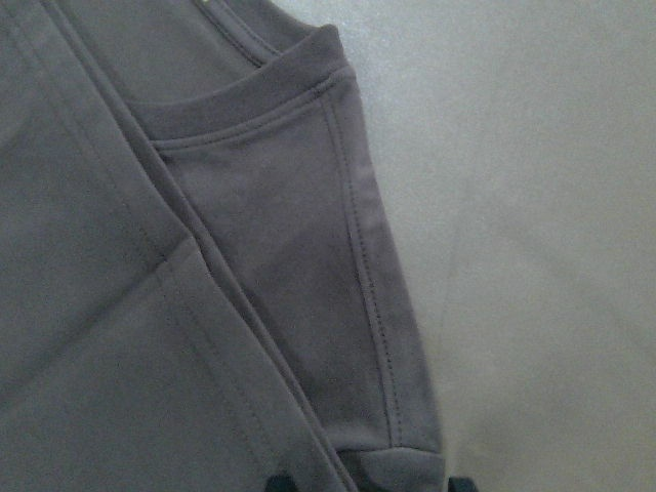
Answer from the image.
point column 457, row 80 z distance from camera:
17.0 centimetres
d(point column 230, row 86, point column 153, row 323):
9.4 centimetres
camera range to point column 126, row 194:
18.3 centimetres
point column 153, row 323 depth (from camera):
17.3 centimetres
